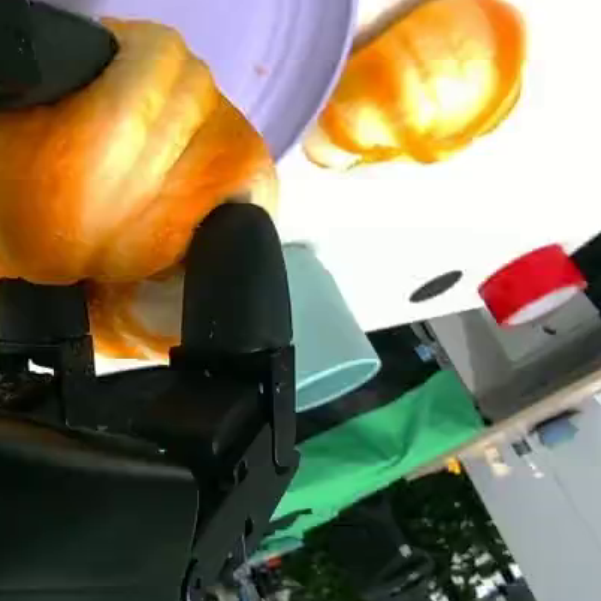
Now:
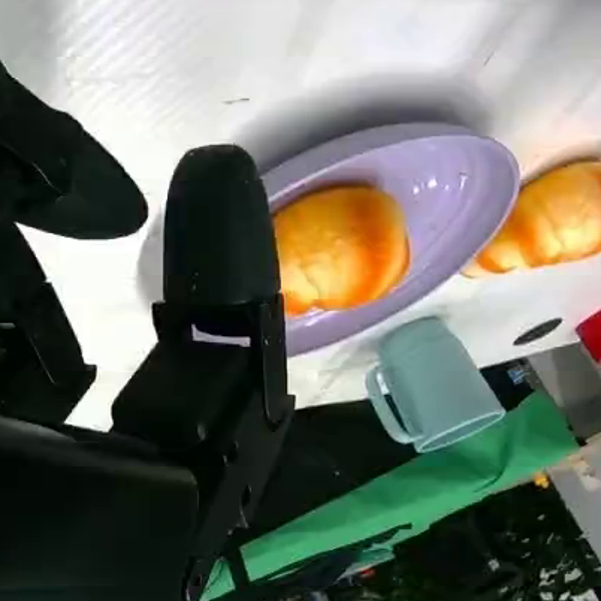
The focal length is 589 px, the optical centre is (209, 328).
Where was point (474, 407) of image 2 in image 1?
[345, 351]
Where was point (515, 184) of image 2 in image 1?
out of view
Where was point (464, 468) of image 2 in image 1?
[365, 449]
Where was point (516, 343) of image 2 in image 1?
[412, 299]
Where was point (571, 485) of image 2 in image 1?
[482, 471]
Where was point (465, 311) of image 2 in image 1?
[343, 244]
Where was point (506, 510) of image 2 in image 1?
[422, 498]
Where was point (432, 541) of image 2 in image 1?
[346, 529]
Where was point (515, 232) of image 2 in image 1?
[374, 88]
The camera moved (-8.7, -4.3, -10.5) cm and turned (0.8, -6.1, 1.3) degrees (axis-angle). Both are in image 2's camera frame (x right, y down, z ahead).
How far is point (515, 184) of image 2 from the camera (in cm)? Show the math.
In image 1: out of view, so can't triangulate
Depth ≈ 28.6 cm
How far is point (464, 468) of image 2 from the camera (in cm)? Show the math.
In image 1: (365, 449)
Lens distortion: small
Without the rotation = (365, 449) rotated by (-0.8, 6.1, -1.3) degrees = (438, 458)
Shift in x = 438 - 464 = -26 px
Pixels from centre = 438 - 209 = 229 px
Depth = (focal length × move right - pixels from centre × move ahead) / shift = (589 × (-8.7) - 229 × (-10.5)) / (-26) = (-5124.3 - (-2404.5)) / (-26) = -2719.8 / (-26) = 104.6 cm
